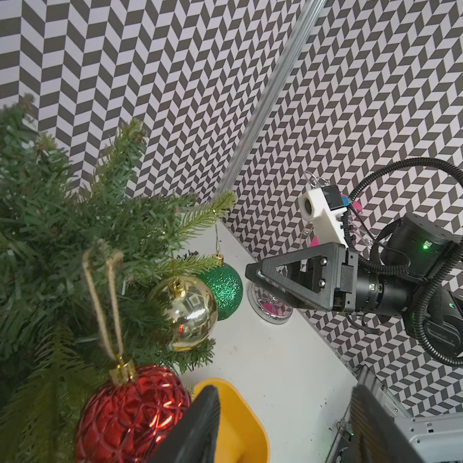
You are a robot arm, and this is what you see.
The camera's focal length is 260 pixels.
The forward offset of the red ornament from the gripper's fingertips along the gripper's axis is 0.5 inches.
The gripper is lined up with the red ornament once it moves 2.6 inches left and 1.5 inches down.
The lateral shift required before the jaws line up with the gold bauble is 2.3 inches left.
